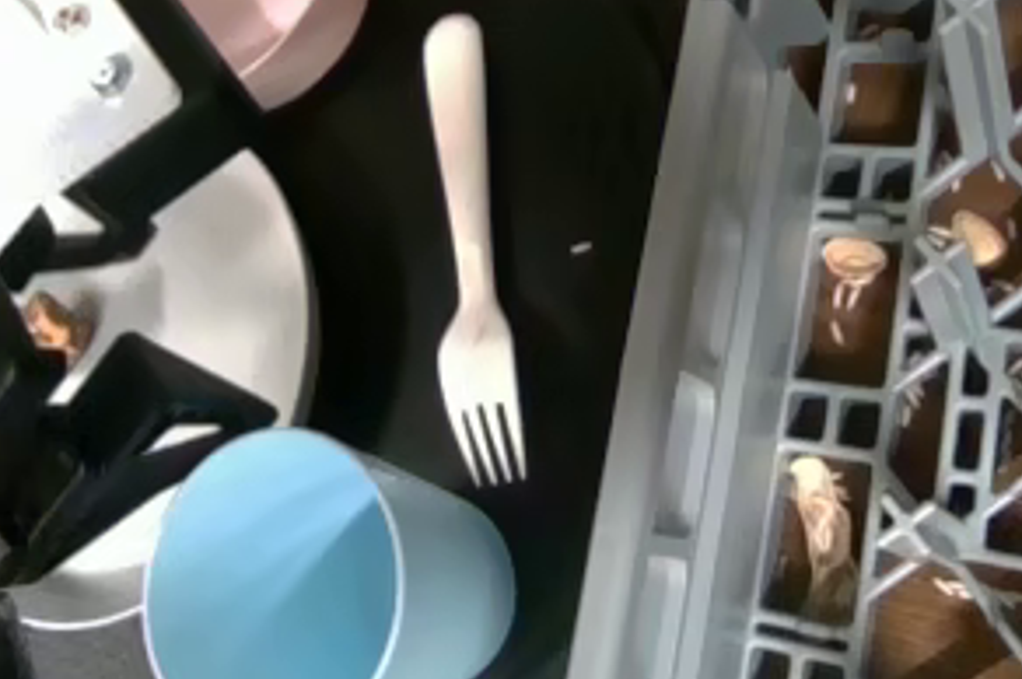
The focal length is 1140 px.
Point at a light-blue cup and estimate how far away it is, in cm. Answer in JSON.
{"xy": [330, 575], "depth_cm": 34.1}
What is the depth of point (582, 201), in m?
0.363
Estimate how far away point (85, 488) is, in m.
0.253
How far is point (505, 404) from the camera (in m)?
0.347
